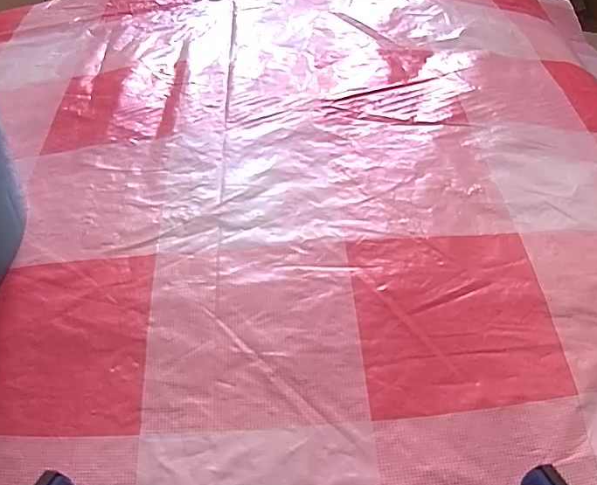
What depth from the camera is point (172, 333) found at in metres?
0.14

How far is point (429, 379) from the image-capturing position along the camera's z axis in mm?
125

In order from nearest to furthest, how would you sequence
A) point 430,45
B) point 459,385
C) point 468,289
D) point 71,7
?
1. point 459,385
2. point 468,289
3. point 430,45
4. point 71,7

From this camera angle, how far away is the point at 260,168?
0.584 ft

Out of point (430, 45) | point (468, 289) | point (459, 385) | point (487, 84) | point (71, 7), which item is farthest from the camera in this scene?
point (71, 7)

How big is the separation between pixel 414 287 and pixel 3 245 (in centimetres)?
12.2

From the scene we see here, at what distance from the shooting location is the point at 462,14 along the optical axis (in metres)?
0.26

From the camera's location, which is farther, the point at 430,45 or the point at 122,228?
the point at 430,45

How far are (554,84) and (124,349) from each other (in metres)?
0.21

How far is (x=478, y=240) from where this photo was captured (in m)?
0.16

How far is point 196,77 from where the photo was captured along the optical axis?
0.720ft

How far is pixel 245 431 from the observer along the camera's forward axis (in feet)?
0.38

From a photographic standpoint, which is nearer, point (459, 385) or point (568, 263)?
point (459, 385)

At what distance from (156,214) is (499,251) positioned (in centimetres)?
10.5

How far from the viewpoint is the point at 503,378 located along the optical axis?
124 millimetres

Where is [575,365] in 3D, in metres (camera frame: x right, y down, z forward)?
(0.073, 0.030, 0.126)

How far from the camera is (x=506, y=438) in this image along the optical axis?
114 mm

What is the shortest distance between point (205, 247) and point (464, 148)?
3.86 inches

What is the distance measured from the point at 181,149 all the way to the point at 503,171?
0.369ft

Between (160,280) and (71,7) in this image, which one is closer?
(160,280)

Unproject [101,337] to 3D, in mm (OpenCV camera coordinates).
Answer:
(-52, 24, 134)

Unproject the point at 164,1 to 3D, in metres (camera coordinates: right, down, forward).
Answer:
(-0.074, -0.138, 0.276)

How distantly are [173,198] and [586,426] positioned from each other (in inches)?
5.40
